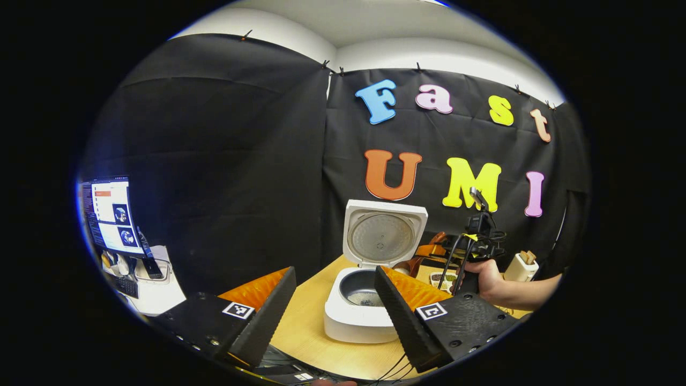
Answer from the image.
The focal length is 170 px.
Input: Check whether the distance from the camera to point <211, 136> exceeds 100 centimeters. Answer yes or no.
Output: no
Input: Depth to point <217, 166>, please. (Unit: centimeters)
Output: 53.3 centimeters or so.
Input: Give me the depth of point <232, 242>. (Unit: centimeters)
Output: Roughly 60.9 centimeters.
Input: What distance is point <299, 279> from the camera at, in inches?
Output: Somewhere near 35.7 inches.
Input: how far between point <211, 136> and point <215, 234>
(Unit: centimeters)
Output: approx 44.1 centimeters
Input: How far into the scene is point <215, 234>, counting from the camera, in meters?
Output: The camera is 0.549 meters from point <215, 234>.
